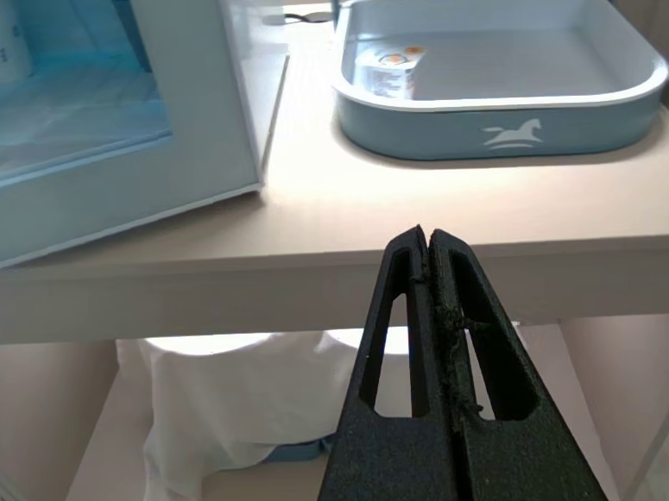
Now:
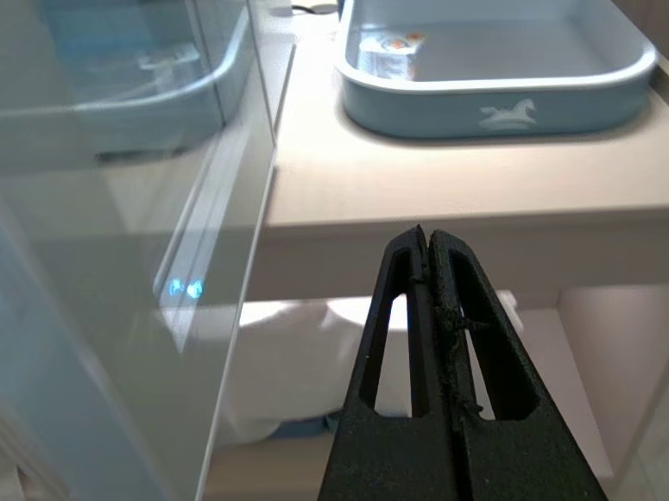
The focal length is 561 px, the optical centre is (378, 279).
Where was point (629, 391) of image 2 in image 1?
[637, 415]
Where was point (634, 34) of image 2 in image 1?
[643, 47]
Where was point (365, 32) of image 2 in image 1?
[362, 43]
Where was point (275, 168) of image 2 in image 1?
[268, 194]
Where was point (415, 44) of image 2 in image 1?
[415, 58]
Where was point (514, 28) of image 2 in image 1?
[517, 39]
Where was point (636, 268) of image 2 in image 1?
[649, 297]
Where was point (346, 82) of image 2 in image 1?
[342, 99]
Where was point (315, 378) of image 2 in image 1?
[311, 403]
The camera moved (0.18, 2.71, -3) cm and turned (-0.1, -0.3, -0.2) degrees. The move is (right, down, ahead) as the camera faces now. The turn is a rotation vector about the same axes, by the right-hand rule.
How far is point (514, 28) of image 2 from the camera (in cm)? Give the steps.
In image 1: (517, 39)
Lens distortion: small
Without the rotation = (517, 39) rotated by (0.1, 0.3, 0.2) degrees = (521, 38)
Disparity in y = 38 − 28 = 10 px
Pixels from centre = 38 − 279 = -241 px
Depth = (focal length × move down − pixels from centre × move ahead) ÷ disparity = (561 × 2.71 − (-241) × (-3)) ÷ 10 = (1520.31 − 723) ÷ 10 = 797.31 ÷ 10 = 79.7 cm
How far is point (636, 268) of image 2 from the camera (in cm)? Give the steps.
In image 1: (649, 297)
Lens distortion: small
Without the rotation = (649, 297) rotated by (0.1, 0.3, 0.2) degrees = (653, 297)
Disparity in y = 297 − 268 = 29 px
Pixels from centre = 297 − 279 = 18 px
Depth = (focal length × move down − pixels from centre × move ahead) ÷ disparity = (561 × 2.71 − 18 × (-3)) ÷ 29 = (1520.31 − (-54)) ÷ 29 = 1574.31 ÷ 29 = 54.3 cm
